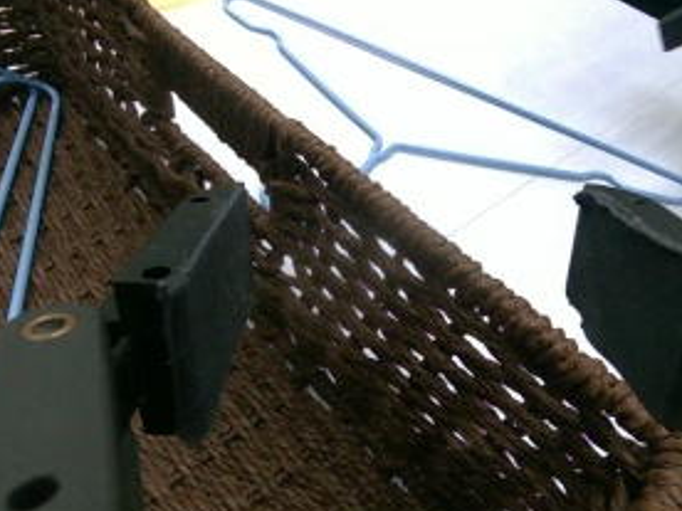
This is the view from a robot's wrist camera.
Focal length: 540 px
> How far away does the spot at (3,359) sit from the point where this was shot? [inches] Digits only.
2.7
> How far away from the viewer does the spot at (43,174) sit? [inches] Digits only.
11.5
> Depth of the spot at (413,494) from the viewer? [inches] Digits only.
8.1
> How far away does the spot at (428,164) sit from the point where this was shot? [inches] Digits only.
13.6
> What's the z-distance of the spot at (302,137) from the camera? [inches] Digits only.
6.7
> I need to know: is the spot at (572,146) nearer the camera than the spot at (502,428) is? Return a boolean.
false
